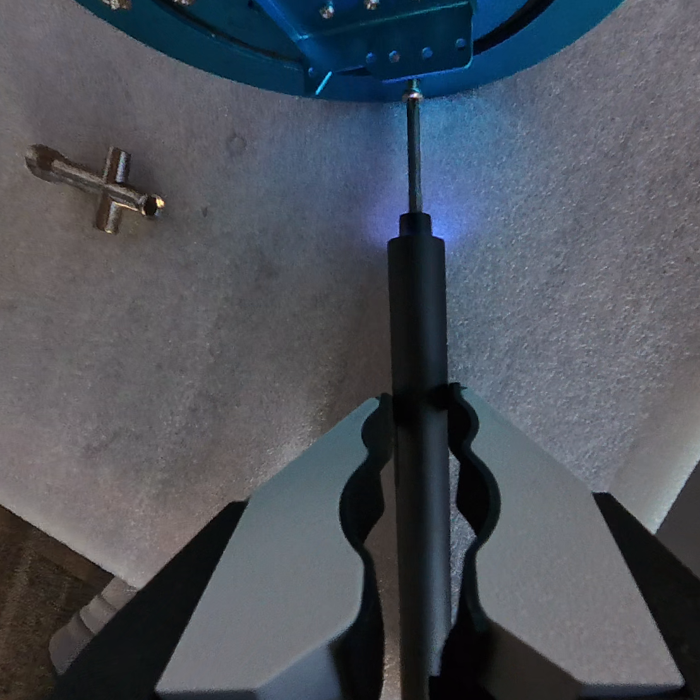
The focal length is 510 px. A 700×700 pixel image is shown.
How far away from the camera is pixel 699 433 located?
0.129m

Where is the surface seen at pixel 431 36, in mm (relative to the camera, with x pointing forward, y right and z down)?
(127, 20, -68)

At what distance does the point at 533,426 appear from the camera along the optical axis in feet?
0.479

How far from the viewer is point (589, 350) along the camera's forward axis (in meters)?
0.142

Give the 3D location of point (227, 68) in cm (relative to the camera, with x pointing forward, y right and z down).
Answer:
(15.1, -2.9, -6.8)

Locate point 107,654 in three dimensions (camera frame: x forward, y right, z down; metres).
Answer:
(0.067, -0.032, 0.041)

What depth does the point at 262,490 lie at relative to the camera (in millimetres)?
97

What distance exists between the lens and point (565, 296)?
0.145 m

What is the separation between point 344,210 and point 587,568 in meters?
0.130

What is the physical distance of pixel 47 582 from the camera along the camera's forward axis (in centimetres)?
113.8

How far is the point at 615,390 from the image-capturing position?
0.454ft

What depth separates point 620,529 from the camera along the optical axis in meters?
0.077

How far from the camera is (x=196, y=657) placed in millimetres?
65
